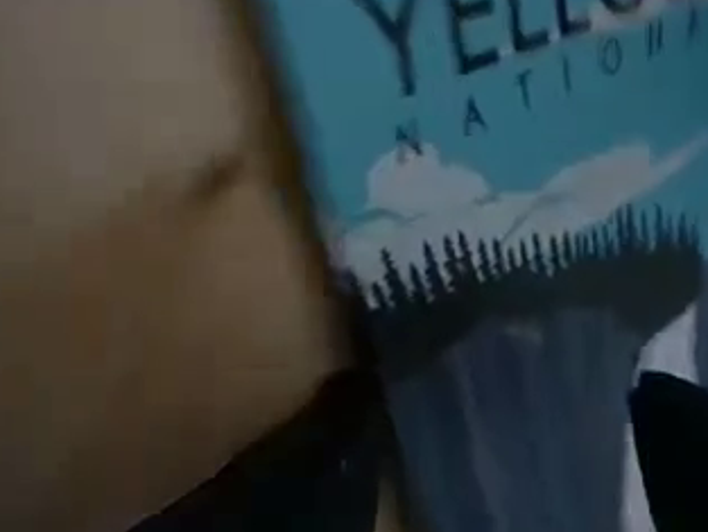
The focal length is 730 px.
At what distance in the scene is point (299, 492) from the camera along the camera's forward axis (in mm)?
68

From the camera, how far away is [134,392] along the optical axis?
98 millimetres

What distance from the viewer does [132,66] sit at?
0.292 feet

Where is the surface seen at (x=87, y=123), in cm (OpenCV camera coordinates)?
(-3.0, -1.6, 8.7)

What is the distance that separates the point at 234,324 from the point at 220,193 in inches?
0.72

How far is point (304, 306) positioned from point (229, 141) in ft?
0.09

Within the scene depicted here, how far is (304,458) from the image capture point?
0.248ft

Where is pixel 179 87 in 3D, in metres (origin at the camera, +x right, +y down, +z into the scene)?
(-0.021, -0.022, 0.092)

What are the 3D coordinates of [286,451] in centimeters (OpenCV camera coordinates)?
(-0.7, 2.0, 7.8)

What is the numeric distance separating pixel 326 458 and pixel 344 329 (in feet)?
0.13

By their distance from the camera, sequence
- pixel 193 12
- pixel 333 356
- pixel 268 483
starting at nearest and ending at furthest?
1. pixel 268 483
2. pixel 193 12
3. pixel 333 356

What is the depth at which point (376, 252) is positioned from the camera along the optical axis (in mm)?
111

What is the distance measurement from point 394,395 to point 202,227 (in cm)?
4.2

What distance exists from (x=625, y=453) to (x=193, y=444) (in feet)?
0.30

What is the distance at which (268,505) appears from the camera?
0.07 m

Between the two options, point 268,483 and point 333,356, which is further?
point 333,356

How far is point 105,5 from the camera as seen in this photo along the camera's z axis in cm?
8.6

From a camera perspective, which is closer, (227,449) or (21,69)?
(21,69)

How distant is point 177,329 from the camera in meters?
0.10

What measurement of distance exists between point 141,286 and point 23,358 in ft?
0.05

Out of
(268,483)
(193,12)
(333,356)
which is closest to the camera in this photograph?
(268,483)

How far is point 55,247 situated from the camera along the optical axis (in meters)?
0.09

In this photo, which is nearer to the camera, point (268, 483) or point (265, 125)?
point (268, 483)
